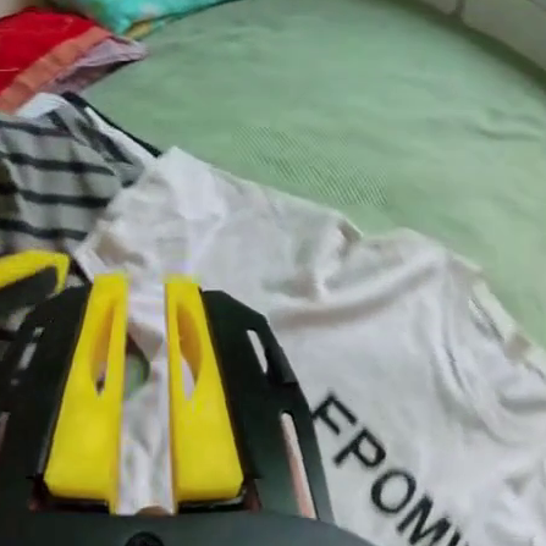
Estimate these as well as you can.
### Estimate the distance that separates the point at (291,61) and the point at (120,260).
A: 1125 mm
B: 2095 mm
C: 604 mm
C

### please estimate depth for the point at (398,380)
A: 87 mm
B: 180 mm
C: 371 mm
C

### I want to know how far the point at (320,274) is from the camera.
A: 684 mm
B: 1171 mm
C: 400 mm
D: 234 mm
C

